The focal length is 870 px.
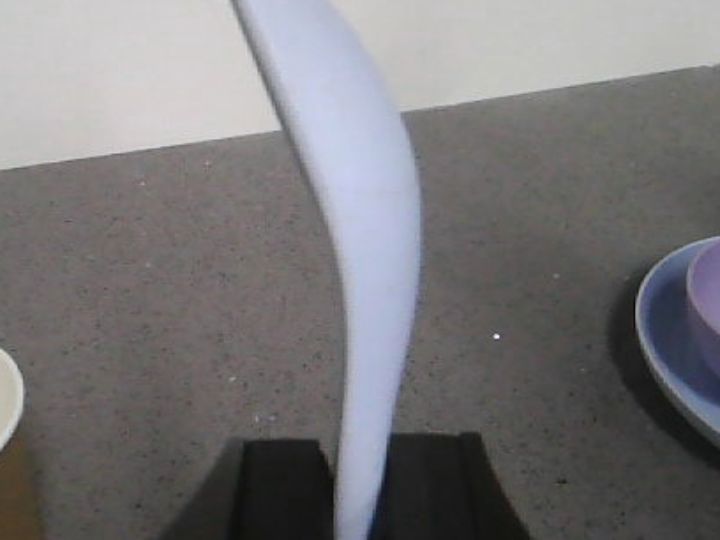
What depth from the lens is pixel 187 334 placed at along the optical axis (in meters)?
0.53

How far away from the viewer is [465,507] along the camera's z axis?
0.10 meters

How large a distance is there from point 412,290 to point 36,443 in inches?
15.75

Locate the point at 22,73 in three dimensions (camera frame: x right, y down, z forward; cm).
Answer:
(-24.5, -14.2, 63.1)

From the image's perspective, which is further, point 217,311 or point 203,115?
point 203,115

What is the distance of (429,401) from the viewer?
0.49 m

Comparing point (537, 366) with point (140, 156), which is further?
point (140, 156)

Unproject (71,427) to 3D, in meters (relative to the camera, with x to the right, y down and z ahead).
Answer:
(-0.154, 0.085, 0.465)

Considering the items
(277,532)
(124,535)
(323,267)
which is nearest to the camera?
(277,532)

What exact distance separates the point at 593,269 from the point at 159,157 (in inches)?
13.51

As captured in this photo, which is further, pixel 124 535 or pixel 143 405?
pixel 143 405

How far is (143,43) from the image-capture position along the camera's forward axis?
651 mm

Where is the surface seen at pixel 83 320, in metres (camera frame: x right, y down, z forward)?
(-0.169, 0.031, 0.532)

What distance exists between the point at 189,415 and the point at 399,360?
38.6 cm

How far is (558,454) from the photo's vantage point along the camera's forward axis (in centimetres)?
45.7

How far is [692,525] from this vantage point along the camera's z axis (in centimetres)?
42.3

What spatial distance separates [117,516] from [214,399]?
0.09 m

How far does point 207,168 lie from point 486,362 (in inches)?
11.33

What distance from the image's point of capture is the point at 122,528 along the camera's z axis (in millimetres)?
415

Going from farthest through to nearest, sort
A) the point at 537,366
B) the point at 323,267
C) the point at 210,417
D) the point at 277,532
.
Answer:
the point at 323,267 > the point at 537,366 > the point at 210,417 > the point at 277,532

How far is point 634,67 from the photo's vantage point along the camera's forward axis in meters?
0.82

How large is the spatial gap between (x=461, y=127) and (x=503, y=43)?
87 millimetres

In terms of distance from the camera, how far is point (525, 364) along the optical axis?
20.07 inches
